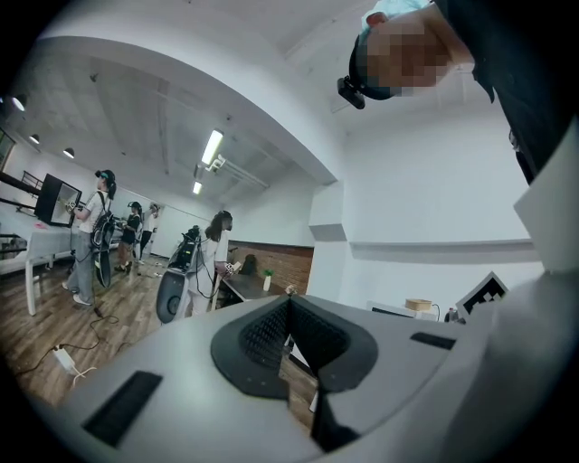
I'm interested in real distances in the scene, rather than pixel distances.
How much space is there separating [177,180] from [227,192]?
99.87 inches

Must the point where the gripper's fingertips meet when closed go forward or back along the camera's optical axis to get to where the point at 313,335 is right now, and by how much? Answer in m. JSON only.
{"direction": "back", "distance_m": 0.035}

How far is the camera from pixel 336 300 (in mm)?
1175

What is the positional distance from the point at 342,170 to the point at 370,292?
1.394 meters

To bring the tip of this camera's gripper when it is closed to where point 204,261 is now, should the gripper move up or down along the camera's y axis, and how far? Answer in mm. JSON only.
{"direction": "down", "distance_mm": 257}

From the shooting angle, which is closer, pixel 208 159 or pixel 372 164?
pixel 372 164

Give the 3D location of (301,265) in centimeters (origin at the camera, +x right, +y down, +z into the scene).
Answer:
(20.1, 52.1, 189.1)

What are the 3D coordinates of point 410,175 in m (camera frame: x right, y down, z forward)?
(1.151, -0.499, 0.973)

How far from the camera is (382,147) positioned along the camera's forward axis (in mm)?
1251

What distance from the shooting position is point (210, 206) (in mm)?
5565

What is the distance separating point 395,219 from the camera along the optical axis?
3.300ft

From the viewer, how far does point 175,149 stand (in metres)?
3.001

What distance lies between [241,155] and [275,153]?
86.5 centimetres

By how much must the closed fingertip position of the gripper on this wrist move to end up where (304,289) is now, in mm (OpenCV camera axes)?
(217, 763, 1609)

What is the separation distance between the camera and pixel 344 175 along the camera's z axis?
4.866 ft

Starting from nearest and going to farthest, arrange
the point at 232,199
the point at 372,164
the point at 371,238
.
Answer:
the point at 371,238 < the point at 372,164 < the point at 232,199

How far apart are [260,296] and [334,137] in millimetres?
2094

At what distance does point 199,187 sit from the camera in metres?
4.282

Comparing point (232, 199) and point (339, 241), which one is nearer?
point (339, 241)

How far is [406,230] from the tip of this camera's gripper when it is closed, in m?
1.265

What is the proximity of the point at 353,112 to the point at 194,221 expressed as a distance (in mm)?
6362

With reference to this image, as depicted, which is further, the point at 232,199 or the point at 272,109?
the point at 232,199

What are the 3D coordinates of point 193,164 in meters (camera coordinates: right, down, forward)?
(-3.068, -2.111, 3.662)

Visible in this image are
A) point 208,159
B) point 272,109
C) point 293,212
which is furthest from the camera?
point 208,159

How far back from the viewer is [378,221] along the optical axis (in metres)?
1.121

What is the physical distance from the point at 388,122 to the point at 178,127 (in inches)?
161.69

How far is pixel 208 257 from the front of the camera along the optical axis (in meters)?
1.172
